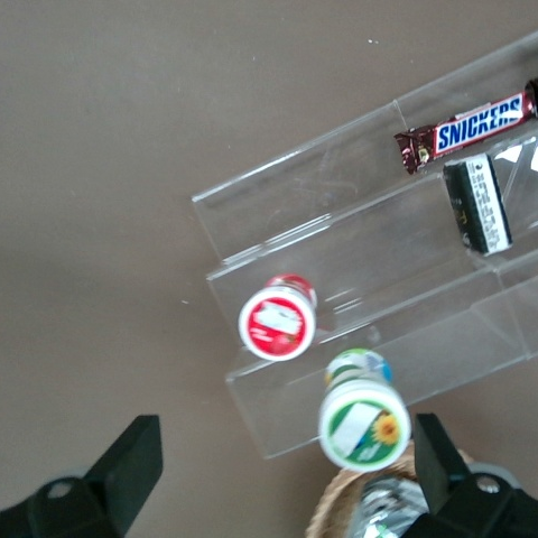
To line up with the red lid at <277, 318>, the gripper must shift left.
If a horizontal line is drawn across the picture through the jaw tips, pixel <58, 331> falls above it.
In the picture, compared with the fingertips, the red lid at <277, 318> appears higher.
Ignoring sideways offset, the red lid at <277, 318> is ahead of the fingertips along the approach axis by 16 centimeters.
